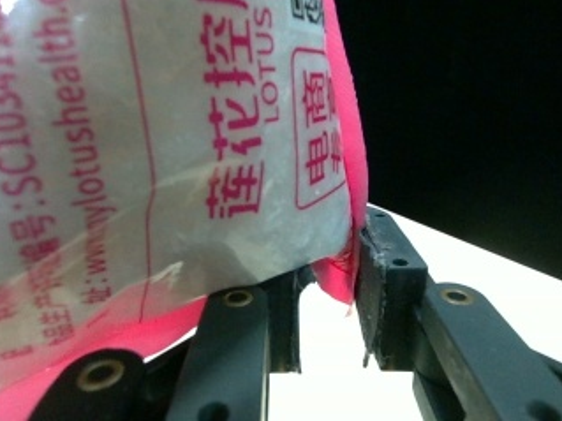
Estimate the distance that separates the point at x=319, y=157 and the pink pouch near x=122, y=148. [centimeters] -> About 3.6 cm
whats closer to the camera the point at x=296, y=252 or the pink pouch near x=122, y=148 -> The pink pouch near x=122, y=148
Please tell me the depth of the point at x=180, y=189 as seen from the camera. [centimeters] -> About 6.3 cm
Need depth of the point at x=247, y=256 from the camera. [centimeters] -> About 7.3 cm
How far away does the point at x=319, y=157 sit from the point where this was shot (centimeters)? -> About 7.4 cm
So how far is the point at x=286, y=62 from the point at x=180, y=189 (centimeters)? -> About 2.7 cm
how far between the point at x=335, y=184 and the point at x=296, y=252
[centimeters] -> About 1.6 cm
